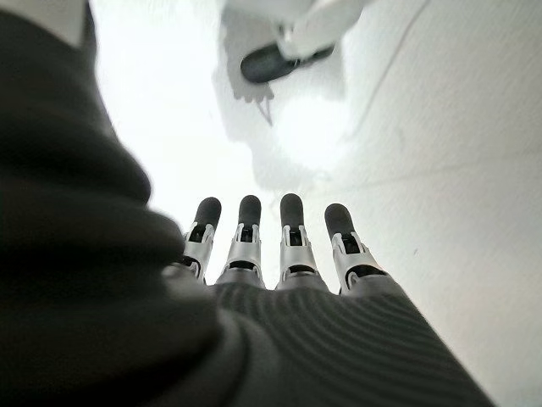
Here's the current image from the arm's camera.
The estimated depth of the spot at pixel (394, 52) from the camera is 45.5 centimetres.
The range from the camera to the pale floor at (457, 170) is 50.1 centimetres.
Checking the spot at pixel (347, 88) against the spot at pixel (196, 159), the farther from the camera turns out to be the spot at pixel (196, 159).
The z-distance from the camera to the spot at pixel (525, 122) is 44.3 centimetres.
